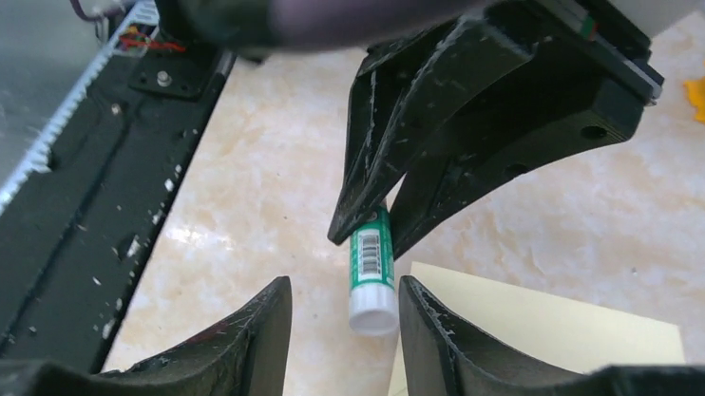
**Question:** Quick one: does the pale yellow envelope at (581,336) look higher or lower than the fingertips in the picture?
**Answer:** lower

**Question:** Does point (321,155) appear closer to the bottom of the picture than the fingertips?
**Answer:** no

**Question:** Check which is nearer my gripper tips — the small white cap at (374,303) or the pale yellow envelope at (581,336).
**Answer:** small white cap

